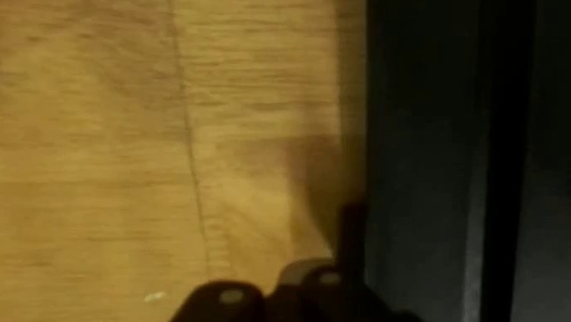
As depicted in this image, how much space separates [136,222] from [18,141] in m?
0.037

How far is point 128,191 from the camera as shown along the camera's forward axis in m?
0.174

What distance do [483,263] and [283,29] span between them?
78 mm

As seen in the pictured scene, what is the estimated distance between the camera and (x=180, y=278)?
18.0 centimetres

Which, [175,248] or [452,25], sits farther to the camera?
[175,248]

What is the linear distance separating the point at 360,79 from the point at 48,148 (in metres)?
0.085

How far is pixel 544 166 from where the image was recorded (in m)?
0.137

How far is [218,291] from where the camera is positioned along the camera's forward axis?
11.6 cm

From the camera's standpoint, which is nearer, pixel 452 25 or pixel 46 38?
pixel 452 25

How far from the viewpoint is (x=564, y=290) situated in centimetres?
14.5

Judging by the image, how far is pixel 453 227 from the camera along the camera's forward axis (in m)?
0.143

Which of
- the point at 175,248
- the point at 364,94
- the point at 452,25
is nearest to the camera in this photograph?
the point at 452,25

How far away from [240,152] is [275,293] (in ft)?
0.168

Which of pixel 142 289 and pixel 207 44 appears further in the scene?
pixel 142 289

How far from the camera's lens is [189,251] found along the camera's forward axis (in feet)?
0.580

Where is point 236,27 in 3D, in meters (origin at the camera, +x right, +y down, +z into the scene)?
(-0.012, -0.033, 0.156)

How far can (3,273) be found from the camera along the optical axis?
0.613 feet

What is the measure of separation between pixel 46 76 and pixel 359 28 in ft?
0.266

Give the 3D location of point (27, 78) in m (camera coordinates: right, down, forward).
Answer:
(-0.065, -0.021, 0.168)

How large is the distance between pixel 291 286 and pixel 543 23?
3.11 inches

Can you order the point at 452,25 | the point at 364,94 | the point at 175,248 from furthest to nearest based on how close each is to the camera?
the point at 175,248 > the point at 364,94 > the point at 452,25

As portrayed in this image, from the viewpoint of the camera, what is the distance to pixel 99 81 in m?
0.165

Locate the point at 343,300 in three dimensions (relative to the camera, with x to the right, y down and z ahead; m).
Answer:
(0.011, 0.026, 0.113)
